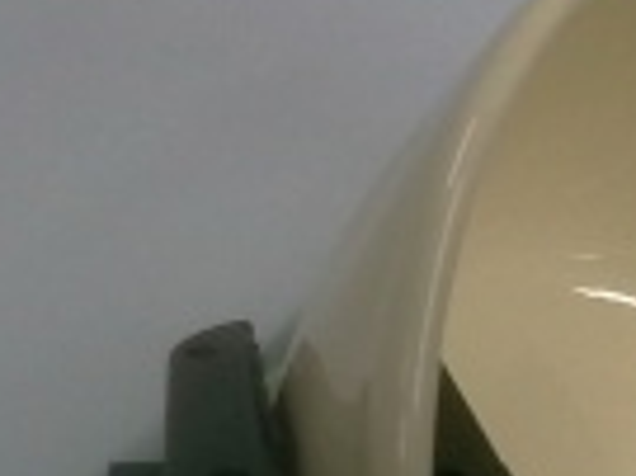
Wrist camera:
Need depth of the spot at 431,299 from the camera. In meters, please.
0.072 m.
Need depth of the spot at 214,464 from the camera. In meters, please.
0.077 m.
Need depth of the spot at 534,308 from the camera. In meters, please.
0.135 m.
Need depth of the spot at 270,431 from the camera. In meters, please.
0.086 m.
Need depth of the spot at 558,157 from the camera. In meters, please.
0.126 m.
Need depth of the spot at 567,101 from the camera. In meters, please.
0.117 m.
